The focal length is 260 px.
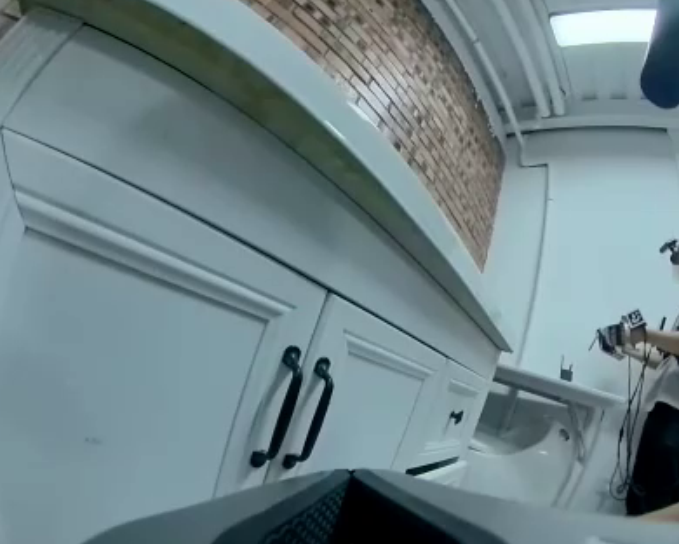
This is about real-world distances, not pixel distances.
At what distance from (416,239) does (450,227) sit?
57 mm

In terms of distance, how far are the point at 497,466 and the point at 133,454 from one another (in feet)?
3.283

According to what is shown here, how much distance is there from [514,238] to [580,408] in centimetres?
121.0

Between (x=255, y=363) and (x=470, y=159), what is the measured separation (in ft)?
5.661

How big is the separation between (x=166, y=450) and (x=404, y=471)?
0.399 m

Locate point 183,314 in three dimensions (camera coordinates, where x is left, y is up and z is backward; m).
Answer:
(0.114, -0.027, -0.175)

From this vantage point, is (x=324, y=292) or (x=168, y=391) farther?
(x=324, y=292)

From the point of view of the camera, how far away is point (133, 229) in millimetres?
150

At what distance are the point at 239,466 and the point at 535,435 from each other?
1103 millimetres

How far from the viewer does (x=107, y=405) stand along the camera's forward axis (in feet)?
0.433

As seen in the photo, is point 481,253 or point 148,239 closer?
point 148,239

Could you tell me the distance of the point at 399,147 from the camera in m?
1.044

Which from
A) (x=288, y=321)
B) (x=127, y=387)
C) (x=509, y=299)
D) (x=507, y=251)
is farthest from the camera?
(x=507, y=251)

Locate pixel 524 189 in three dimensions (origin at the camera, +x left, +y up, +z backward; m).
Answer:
(-1.343, 0.668, -1.733)

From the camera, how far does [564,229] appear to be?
1.428 m

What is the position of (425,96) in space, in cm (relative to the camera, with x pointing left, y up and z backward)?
(-39.6, 84.9, -116.7)

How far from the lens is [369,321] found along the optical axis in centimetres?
29.4

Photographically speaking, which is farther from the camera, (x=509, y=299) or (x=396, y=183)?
(x=509, y=299)

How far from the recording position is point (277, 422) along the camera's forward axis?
19.9 centimetres

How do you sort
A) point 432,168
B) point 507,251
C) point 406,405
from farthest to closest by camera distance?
point 507,251, point 432,168, point 406,405

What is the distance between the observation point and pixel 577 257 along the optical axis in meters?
1.310

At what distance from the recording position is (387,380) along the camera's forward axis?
1.062ft

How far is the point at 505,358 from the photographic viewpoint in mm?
1319
